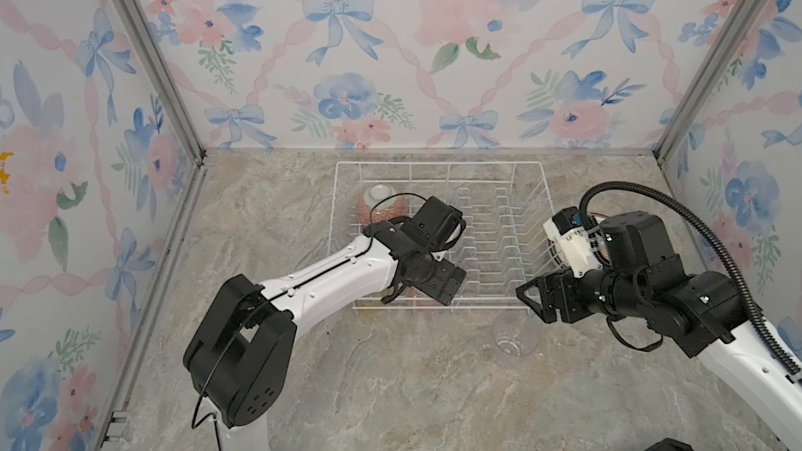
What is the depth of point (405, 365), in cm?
88.8
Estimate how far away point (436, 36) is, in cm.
102.6
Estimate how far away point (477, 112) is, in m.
1.185
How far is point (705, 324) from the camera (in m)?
0.480
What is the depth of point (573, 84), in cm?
111.6
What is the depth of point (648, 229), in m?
0.545
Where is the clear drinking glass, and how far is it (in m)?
(518, 334), 0.894 m
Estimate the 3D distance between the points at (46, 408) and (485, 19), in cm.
102.2
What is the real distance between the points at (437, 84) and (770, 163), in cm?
67.4
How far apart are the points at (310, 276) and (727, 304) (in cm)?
43.5
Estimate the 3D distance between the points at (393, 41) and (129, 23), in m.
0.521
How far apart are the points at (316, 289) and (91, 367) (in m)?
0.575
